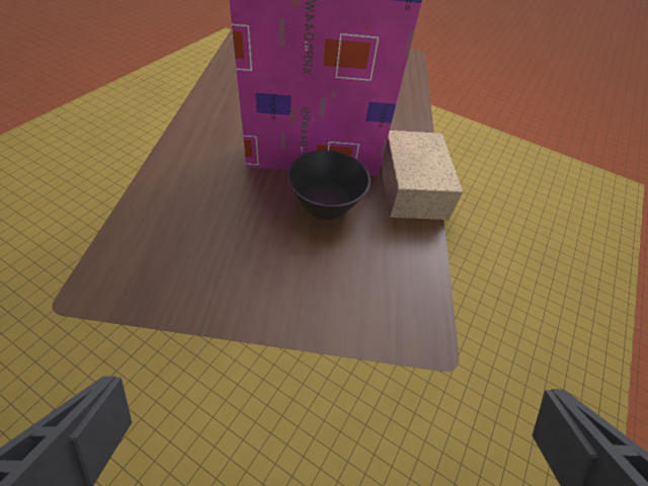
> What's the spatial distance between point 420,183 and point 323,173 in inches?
4.2
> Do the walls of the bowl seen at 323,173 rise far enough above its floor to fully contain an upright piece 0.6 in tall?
Yes.
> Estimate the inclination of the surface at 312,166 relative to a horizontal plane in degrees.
65
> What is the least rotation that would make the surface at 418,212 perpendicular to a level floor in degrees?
0
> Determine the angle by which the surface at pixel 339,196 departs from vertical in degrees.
90
